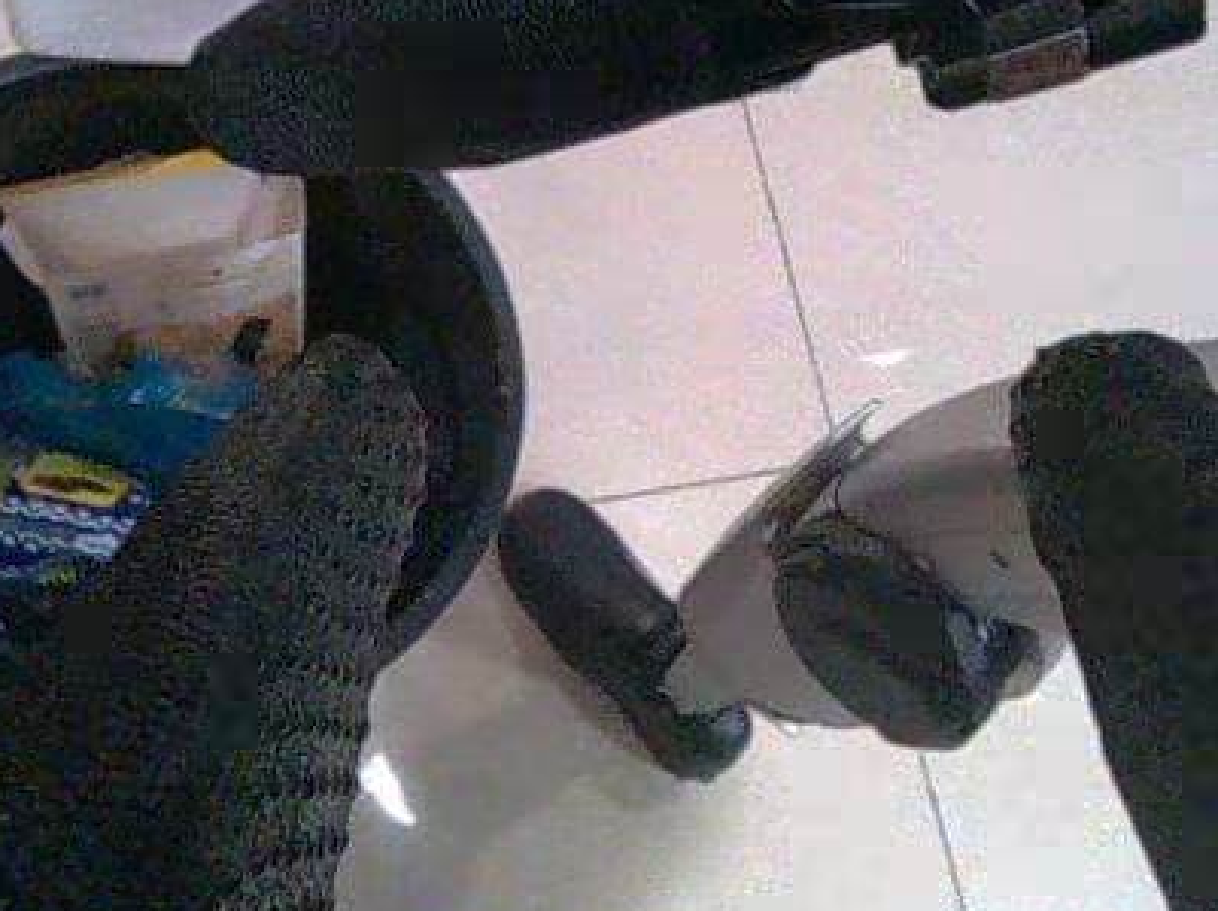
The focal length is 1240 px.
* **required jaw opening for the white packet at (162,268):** 4.2 inches.
